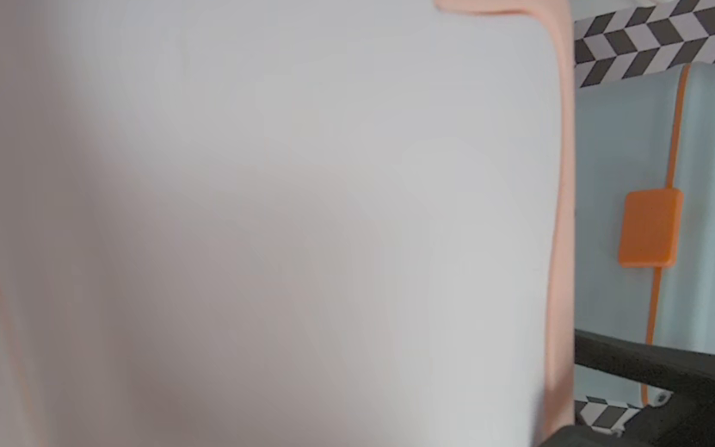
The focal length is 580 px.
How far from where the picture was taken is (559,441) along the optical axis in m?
0.157

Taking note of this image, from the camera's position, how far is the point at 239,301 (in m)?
0.077

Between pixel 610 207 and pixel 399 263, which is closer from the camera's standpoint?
pixel 399 263

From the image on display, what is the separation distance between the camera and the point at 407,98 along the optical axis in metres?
0.103

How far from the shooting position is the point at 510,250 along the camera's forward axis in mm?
137

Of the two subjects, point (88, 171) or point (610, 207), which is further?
point (610, 207)

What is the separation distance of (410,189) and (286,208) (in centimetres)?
2.9

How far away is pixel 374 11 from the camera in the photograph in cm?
9.6

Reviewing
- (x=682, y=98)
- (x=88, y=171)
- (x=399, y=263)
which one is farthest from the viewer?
(x=682, y=98)

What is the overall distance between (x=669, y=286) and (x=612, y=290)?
3.2cm

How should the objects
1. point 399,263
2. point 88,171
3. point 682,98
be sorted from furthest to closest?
point 682,98 > point 399,263 > point 88,171

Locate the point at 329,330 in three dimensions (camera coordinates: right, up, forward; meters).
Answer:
(-0.005, -0.016, 0.090)

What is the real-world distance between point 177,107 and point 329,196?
28mm

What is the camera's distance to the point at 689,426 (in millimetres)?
209

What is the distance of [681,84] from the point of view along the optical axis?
0.434 metres

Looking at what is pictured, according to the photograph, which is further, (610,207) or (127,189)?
(610,207)

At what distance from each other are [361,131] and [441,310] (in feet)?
0.128

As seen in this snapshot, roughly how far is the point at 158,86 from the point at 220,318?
2.8cm

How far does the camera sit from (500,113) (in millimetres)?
128

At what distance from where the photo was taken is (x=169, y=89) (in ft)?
0.221

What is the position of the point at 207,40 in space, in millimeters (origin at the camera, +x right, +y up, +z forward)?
(-18, 20, 71)

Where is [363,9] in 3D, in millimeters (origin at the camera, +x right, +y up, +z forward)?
(0, 29, 94)

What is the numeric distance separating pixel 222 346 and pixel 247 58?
35 millimetres
